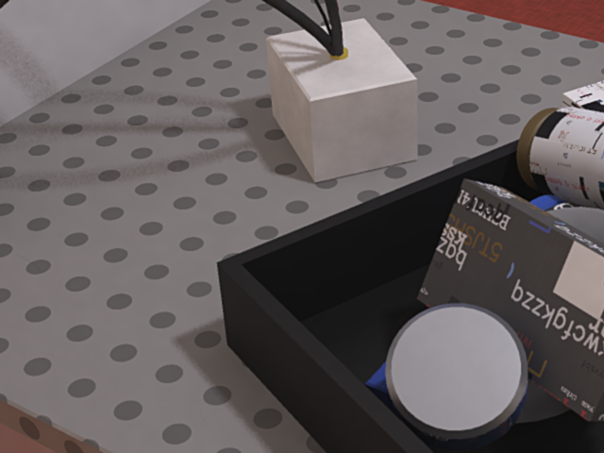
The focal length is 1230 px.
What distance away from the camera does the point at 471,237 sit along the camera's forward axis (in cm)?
80.8

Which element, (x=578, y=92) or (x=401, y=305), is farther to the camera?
(x=578, y=92)

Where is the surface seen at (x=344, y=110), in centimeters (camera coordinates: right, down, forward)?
(3.6, -9.7, 103.4)

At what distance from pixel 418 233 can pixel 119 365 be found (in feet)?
0.799

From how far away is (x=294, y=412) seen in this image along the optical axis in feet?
2.709

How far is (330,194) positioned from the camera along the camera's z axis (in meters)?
1.051

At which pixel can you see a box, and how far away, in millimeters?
(557, 298), 743 millimeters

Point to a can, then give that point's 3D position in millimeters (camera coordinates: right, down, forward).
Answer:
[457,377], at (92, 89, 727)

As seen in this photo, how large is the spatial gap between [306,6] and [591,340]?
2.416 ft

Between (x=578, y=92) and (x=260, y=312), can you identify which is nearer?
(x=260, y=312)

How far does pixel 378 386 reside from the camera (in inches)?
31.12

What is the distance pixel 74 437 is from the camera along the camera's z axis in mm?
831

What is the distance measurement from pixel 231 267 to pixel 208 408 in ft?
0.320

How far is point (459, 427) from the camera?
0.714 metres

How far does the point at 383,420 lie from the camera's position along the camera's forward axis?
2.350 feet

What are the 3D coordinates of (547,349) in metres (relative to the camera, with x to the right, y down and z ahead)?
(0.149, 0.075, 0.743)

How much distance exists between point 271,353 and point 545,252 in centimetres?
19.7

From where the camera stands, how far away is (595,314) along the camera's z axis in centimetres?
71.8
